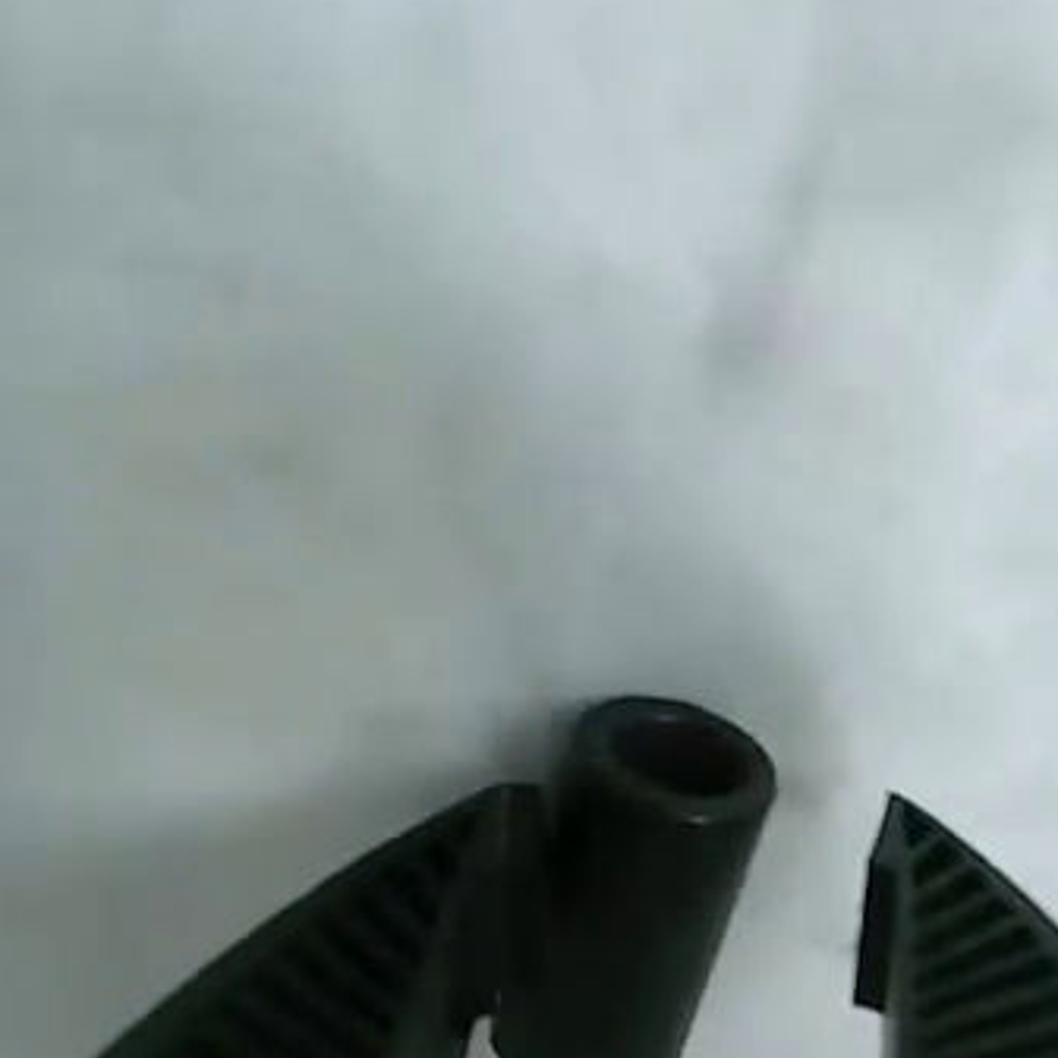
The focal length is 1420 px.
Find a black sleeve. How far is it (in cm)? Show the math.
Pixel: (628, 946)
Opposite edges: (546, 878), (720, 941)
Size in the image = √((720 - 546)² + (941 - 878)²) = 185 px
Actual size ≈ 1.6 cm
Depth = focal length · actual size / size in the image = 1420 · 1.6 / 185 = 12.3 cm
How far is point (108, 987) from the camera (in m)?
0.138
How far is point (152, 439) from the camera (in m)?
0.112
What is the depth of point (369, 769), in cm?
12.7
